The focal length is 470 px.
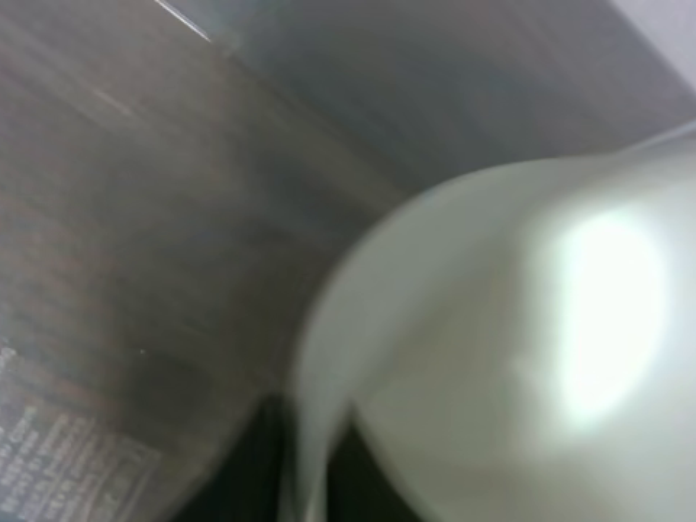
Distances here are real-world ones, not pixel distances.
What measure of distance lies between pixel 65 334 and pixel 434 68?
0.509 feet

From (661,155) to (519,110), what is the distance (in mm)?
99

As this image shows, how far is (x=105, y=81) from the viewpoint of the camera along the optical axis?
12.1cm

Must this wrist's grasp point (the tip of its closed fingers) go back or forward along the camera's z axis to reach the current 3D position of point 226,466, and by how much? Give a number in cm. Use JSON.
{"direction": "back", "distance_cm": 2.8}

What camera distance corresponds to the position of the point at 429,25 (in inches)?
7.23

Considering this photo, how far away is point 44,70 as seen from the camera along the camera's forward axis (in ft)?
0.372

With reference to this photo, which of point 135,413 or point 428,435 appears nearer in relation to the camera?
point 135,413

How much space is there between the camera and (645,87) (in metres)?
0.257

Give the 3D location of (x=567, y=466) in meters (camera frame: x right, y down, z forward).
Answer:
(0.077, 0.073, 0.175)

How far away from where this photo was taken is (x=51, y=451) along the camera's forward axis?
10.7 cm

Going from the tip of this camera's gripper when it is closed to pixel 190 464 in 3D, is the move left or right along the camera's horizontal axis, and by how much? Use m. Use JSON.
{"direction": "left", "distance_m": 0.033}

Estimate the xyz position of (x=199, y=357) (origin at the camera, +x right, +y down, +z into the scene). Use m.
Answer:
(-0.042, 0.027, 0.128)

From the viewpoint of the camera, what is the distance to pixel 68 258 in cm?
11.3

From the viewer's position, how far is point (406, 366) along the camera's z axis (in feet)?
0.507

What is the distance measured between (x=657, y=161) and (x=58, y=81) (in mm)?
266

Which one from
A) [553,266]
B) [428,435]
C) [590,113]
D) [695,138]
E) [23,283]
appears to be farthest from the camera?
[695,138]

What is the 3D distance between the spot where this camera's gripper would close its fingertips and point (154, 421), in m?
0.049

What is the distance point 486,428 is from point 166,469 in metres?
0.104

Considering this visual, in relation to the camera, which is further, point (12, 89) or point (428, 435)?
point (428, 435)

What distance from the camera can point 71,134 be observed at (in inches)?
4.55

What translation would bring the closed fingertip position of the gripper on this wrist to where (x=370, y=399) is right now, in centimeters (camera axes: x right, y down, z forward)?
(1.7, 0.8, 5.2)

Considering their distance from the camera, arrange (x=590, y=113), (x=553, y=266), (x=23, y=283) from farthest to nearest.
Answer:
(x=590, y=113) > (x=553, y=266) > (x=23, y=283)

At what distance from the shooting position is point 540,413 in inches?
6.82

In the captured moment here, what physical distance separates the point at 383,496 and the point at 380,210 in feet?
0.367

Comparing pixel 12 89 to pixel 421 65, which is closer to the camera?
pixel 12 89

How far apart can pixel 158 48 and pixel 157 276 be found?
0.065 m

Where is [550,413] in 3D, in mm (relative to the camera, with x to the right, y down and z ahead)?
(71, 54, 175)
